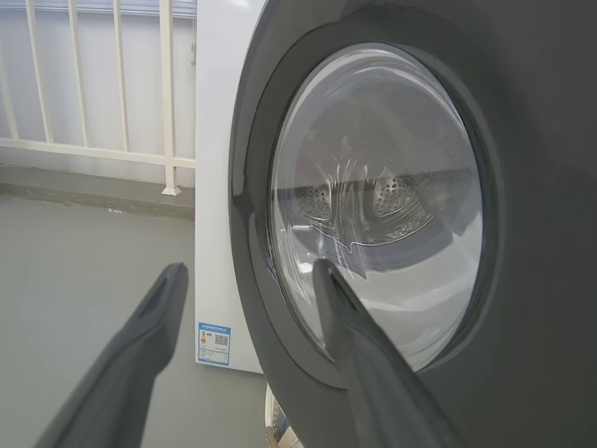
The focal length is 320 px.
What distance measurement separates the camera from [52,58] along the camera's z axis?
109.1 centimetres

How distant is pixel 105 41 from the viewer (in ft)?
3.516

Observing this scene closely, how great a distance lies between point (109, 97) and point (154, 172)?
13.23 inches

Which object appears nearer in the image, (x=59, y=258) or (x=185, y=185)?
(x=59, y=258)

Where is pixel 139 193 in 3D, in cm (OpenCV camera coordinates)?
(-64.9, -12.2, 126.8)

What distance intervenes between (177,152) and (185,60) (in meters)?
0.333

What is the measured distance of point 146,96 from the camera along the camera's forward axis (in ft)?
3.793

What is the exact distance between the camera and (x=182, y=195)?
1278 millimetres

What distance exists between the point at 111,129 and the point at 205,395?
109.3 centimetres

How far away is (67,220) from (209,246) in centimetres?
94.4

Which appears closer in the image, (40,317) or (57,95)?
(40,317)

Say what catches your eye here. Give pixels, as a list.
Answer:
- door (562, 182)

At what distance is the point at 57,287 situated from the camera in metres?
0.804

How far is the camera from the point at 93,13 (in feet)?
3.375

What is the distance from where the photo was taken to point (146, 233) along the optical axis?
1127mm

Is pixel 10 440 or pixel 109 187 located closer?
pixel 10 440

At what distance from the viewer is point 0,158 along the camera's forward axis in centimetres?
131.5

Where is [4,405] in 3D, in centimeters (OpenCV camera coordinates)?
(-51.5, 32.3, 50.9)
